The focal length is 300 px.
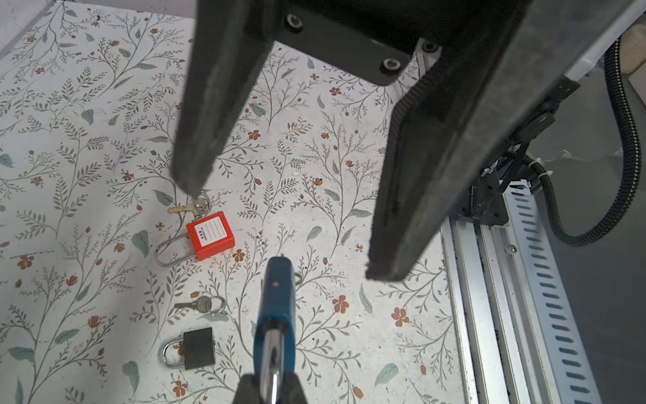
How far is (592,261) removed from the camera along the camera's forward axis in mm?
423

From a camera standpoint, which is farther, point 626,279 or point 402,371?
point 626,279

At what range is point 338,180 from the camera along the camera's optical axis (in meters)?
0.42

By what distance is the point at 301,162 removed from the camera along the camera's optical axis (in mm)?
424

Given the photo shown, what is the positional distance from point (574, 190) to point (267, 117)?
43.5cm

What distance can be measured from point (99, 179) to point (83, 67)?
23.2cm

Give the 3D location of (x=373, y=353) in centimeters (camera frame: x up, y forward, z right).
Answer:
(-14.3, 31.0, 4.7)

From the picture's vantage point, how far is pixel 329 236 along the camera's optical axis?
370 mm

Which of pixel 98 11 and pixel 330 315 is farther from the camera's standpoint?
pixel 98 11

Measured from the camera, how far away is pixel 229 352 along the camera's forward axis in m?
0.28

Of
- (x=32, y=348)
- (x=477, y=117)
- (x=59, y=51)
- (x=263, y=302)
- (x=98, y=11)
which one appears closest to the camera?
(x=477, y=117)

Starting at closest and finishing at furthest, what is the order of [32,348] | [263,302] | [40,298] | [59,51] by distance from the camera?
[263,302] → [32,348] → [40,298] → [59,51]

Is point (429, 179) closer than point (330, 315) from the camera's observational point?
Yes

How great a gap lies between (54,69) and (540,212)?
2.456ft

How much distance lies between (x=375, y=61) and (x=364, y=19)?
14mm

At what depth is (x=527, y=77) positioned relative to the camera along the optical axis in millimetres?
72

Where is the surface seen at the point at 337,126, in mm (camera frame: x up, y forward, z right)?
(106, 474, 16)

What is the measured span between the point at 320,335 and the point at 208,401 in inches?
4.77

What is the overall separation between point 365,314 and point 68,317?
0.31 meters

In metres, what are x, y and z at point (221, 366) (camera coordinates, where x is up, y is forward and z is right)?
(-0.149, 0.272, -0.099)

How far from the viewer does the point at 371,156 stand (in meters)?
0.45

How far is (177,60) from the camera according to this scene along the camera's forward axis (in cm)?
49.2

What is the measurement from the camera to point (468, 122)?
72 mm
